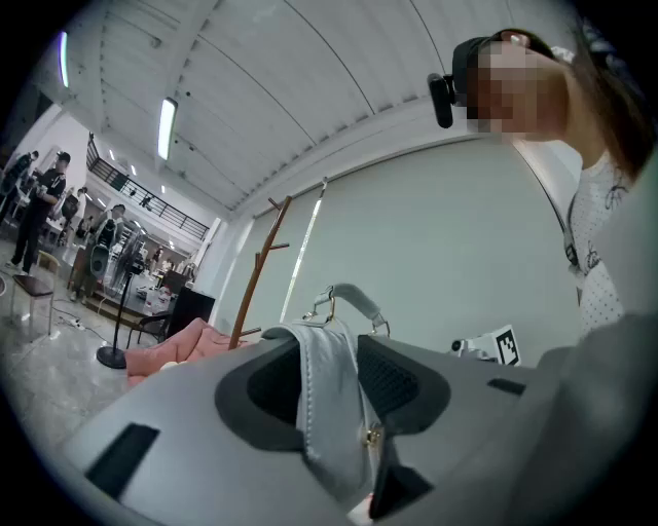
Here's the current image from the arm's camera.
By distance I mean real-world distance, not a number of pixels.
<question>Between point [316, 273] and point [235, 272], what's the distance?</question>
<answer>approximately 1.63 metres</answer>
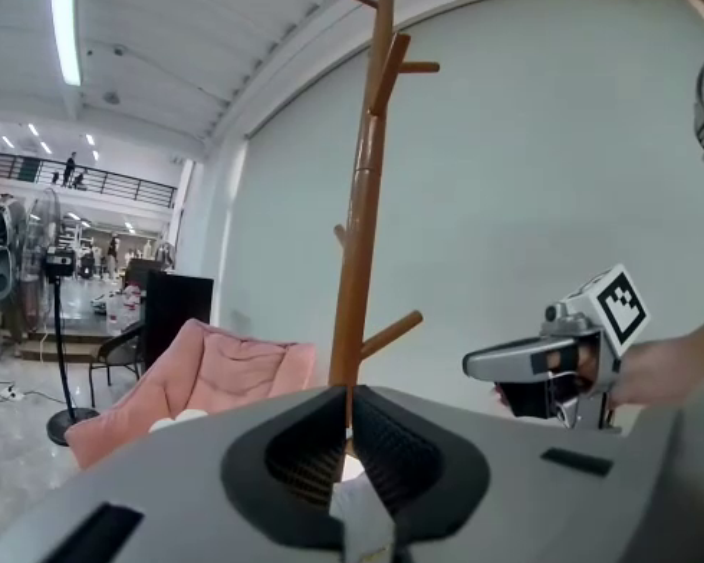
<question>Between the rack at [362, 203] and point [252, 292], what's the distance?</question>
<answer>approximately 1.38 metres</answer>
